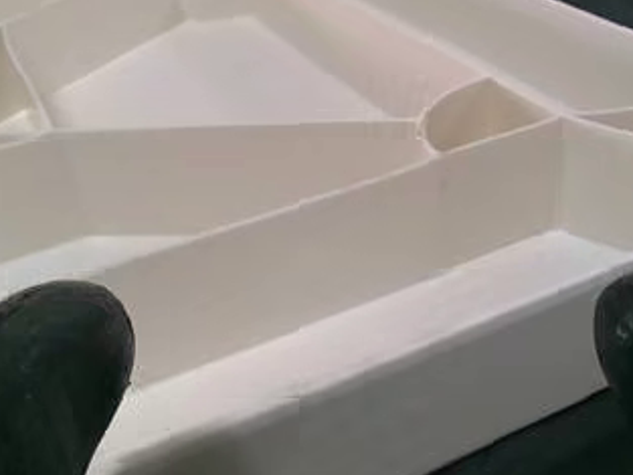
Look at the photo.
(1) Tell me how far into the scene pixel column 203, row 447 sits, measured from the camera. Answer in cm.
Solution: The depth is 12.4 cm.
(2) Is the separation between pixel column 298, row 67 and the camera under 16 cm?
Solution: No.
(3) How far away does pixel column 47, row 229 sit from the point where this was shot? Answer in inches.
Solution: Pixel column 47, row 229 sits about 7.9 in away.
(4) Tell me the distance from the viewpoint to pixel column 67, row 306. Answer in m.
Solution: It's about 0.088 m away.
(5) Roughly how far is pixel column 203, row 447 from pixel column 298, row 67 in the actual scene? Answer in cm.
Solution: Looks like 21.6 cm.
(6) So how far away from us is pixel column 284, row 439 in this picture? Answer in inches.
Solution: Pixel column 284, row 439 sits about 5.2 in away.
